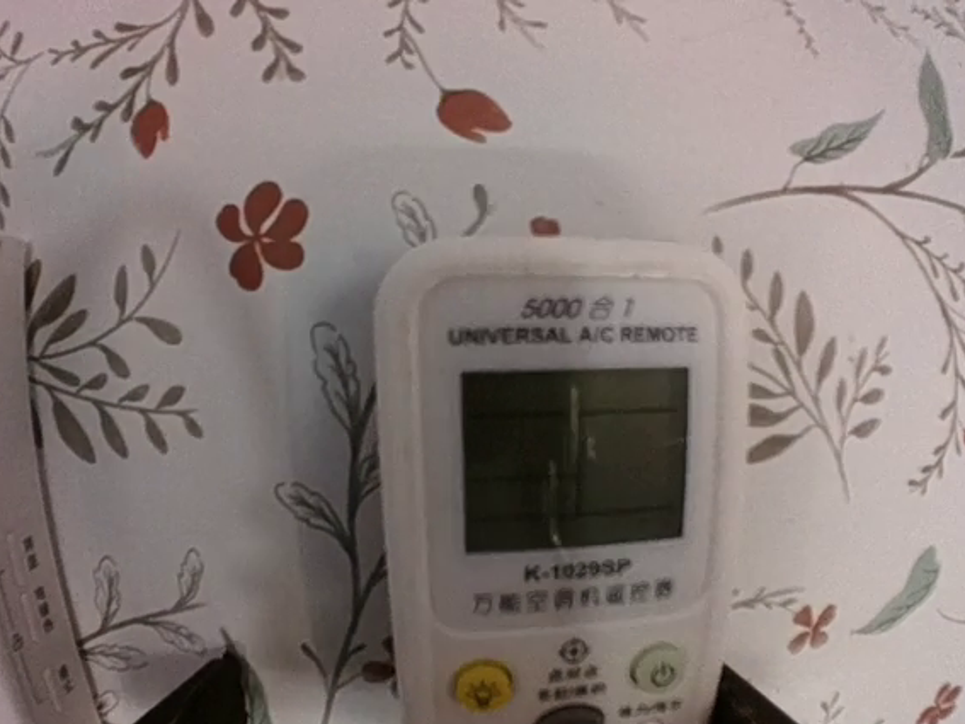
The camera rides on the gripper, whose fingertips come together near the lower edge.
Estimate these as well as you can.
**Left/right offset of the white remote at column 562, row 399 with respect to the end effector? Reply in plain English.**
Roughly 1.1 cm to the right for the white remote at column 562, row 399.

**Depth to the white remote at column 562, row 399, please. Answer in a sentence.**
It's roughly 6.8 cm from the lens.

